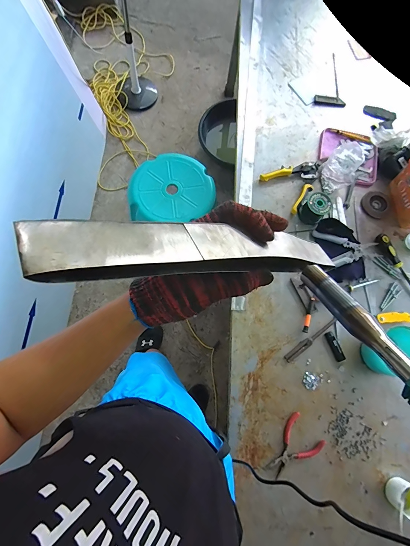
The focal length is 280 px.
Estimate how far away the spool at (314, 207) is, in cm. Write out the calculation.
Edges: (297, 209), (331, 209)
True span across the view ≈ 9.8 cm
Apparent span = 331 - 297 = 34 px
Distance = focal length * true span / apparent span = 280 * 9.8 / 34 = 80.7 cm
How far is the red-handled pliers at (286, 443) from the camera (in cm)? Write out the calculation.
Edges: (276, 479), (321, 439)
True span across the view ≈ 14.1 cm
Apparent span = sqrt((321 - 276)^2 + (479 - 439)^2) = 60 px
Distance = focal length * true span / apparent span = 280 * 14.1 / 60 = 65.8 cm
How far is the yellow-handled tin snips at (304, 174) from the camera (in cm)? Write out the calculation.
Edges: (258, 180), (322, 162)
True span across the view ≈ 20.3 cm
Apparent span = sqrt((322 - 258)^2 + (180 - 162)^2) = 66 px
Distance = focal length * true span / apparent span = 280 * 20.3 / 66 = 86.1 cm
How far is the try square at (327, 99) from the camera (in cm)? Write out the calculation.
Edges: (332, 53), (344, 107)
True span across the view ≈ 19.6 cm
Apparent span = sqrt((344 - 332)^2 + (107 - 53)^2) = 55 px
Distance = focal length * true span / apparent span = 280 * 19.6 / 55 = 99.8 cm
